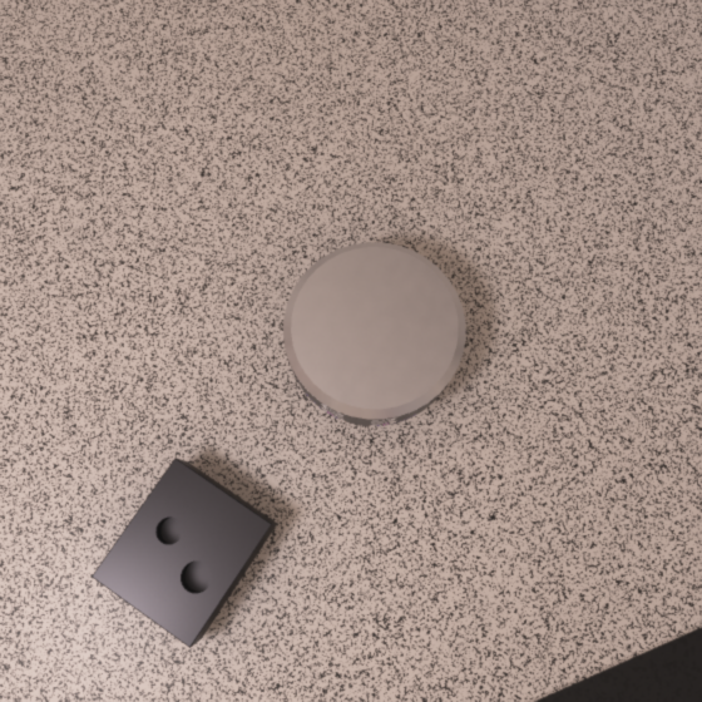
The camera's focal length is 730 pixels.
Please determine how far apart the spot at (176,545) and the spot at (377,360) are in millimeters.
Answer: 122
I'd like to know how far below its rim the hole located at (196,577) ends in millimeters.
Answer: 9
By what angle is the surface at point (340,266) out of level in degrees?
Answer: 0
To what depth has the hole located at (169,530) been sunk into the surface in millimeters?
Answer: 9
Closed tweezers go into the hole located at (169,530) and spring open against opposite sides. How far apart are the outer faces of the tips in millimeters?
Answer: 12
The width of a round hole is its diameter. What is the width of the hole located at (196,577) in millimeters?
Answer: 14
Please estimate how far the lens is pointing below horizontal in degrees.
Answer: 77
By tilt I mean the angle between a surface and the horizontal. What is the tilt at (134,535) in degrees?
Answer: 0
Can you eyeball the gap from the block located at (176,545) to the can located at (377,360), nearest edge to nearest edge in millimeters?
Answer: 57
